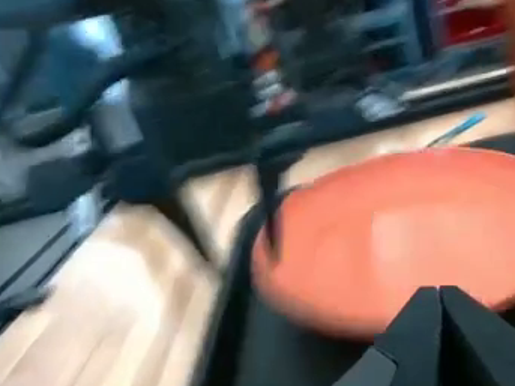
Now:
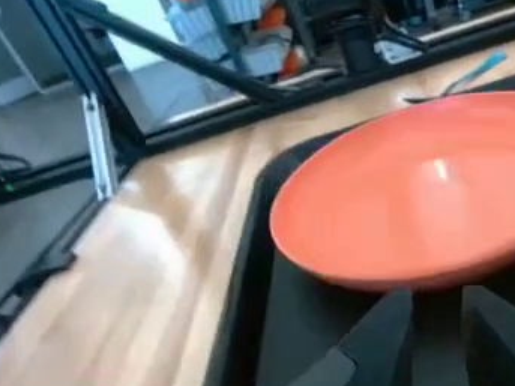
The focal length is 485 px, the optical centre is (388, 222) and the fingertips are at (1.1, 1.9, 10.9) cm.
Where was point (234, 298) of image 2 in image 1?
[212, 340]
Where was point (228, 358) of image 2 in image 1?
out of view
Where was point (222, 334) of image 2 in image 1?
[199, 374]
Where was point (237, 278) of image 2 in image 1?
[215, 321]
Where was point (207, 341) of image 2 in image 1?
[181, 383]
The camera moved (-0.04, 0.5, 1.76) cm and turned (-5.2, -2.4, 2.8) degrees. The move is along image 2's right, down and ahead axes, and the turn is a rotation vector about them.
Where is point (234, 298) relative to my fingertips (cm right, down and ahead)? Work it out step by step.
In image 1: (212, 340)
Lens distortion: small
With the camera's turn undone = (212, 340) rotated by (5.2, 2.4, -2.8) degrees = (242, 301)
Parallax in x = 242 - 234 = 8 px, too small to triangulate
Depth by eye ≈ 31.4 cm
Right of the camera = (x - centre x) × depth / focal length = (234 - 388) × 31.4 / 485 = -10.0 cm
Down from the camera = (y - centre y) × depth / focal length = (298 - 222) × 31.4 / 485 = 4.9 cm
From the fingertips = (right, down, depth) - fingertips = (-10.0, 4.9, 31.4) - (1.1, 1.9, 10.9) = (-11.1, 3.0, 20.5) cm
Between the fingers? no
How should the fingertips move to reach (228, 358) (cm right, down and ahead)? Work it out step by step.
In image 1: out of view, so can't triangulate
Depth by eye ≈ 27.4 cm
Right of the camera = (x - centre x) × depth / focal length = (228 - 388) × 27.4 / 485 = -9.0 cm
Down from the camera = (y - centre y) × depth / focal length = (358 - 222) × 27.4 / 485 = 7.7 cm
From the fingertips = (right, down, depth) - fingertips = (-9.0, 7.7, 27.4) - (1.1, 1.9, 10.9) = (-10.1, 5.8, 16.5) cm
Between the fingers? no
